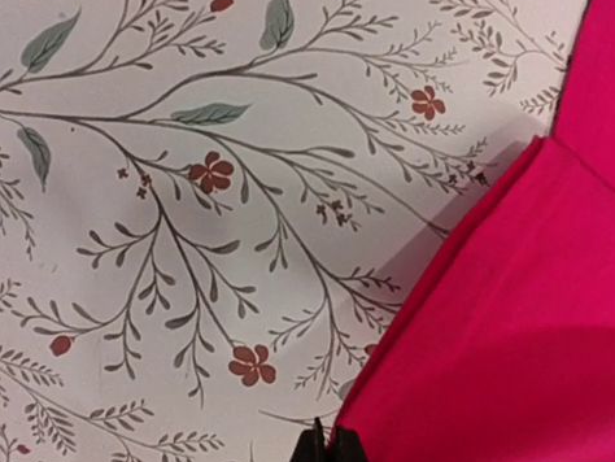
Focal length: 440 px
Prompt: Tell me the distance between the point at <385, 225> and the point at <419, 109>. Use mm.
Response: 49

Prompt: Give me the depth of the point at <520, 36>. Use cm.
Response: 17.4

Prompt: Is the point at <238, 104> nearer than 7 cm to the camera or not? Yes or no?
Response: no

